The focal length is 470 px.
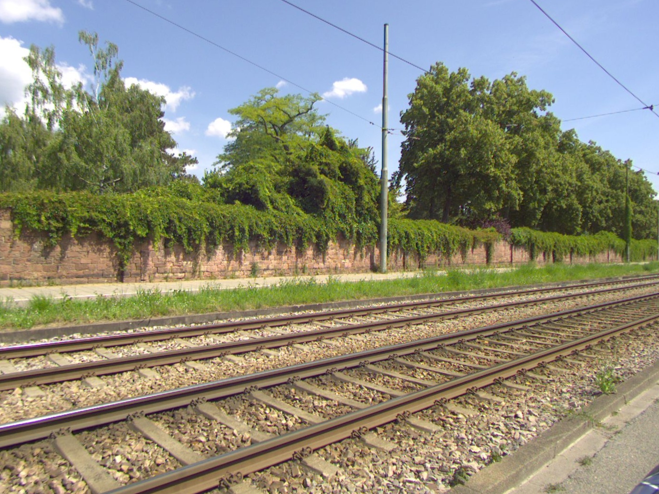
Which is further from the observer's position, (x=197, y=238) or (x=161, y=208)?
(x=197, y=238)

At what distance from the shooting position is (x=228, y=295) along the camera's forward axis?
1044 centimetres

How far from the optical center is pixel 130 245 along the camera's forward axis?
1364cm

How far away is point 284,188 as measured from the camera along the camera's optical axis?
20611mm

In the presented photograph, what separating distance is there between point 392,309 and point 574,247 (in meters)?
42.1

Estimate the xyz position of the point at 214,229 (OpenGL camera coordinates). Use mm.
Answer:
(-3955, 571, -15930)

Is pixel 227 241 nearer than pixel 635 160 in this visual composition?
Yes

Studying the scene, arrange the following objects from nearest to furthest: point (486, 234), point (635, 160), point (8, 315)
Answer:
point (8, 315) < point (486, 234) < point (635, 160)

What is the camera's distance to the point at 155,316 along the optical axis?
844cm

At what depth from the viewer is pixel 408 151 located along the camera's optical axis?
46.7m

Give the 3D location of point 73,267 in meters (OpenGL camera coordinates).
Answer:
(-7.22, -0.55, -12.62)

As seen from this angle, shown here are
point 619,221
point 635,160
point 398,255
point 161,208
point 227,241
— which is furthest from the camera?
point 635,160

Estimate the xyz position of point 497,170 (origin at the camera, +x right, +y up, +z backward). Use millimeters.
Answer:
(11800, 5169, -35174)

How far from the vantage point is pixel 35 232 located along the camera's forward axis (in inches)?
468

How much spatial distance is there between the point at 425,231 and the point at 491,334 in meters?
17.5

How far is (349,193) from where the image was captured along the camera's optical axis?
21.4 m

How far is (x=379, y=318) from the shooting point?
10.7 metres

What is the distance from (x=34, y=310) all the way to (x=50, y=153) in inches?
880

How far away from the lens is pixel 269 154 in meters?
37.0

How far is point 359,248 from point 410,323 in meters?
12.7

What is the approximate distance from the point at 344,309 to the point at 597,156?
6398cm

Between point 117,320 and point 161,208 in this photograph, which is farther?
point 161,208

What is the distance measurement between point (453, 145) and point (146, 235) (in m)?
28.9
